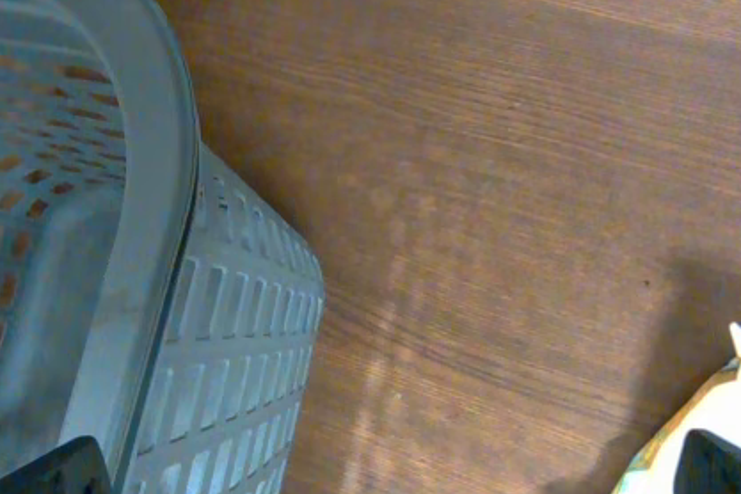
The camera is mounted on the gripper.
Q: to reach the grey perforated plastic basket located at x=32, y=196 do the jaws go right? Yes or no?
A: no
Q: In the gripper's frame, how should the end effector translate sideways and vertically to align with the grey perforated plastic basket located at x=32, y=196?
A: left: 27 cm and down: 7 cm
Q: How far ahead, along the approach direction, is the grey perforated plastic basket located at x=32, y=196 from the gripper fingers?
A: 33 cm
